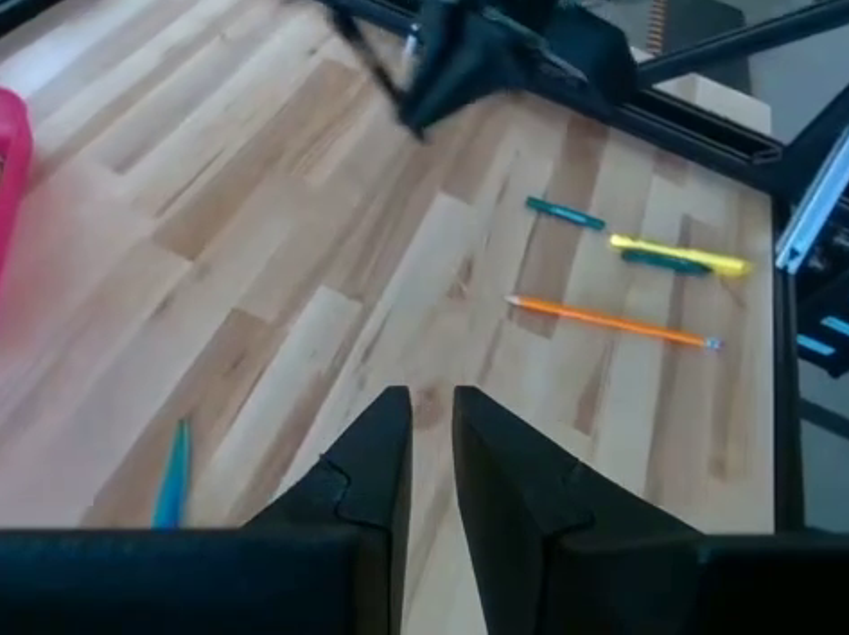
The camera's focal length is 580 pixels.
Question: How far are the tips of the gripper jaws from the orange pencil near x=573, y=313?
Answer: Straight-line range from the fingertips to the orange pencil near x=573, y=313: 15.1 in.

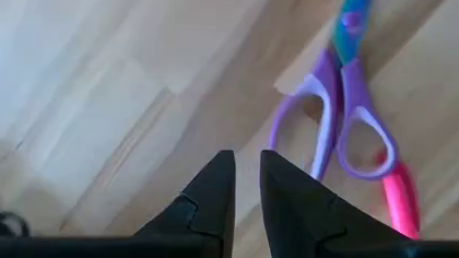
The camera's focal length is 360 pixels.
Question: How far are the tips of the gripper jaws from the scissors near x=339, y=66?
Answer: Straight-line range from the fingertips to the scissors near x=339, y=66: 5.2 in.

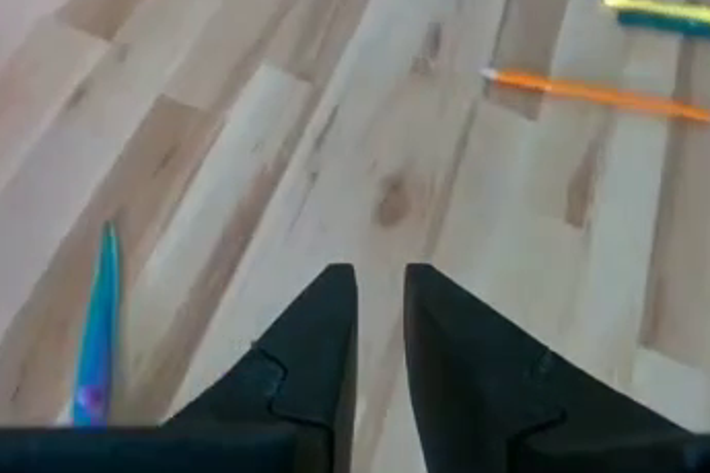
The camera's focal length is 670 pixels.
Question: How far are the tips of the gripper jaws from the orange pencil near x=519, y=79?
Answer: Straight-line range from the fingertips to the orange pencil near x=519, y=79: 14.6 in.

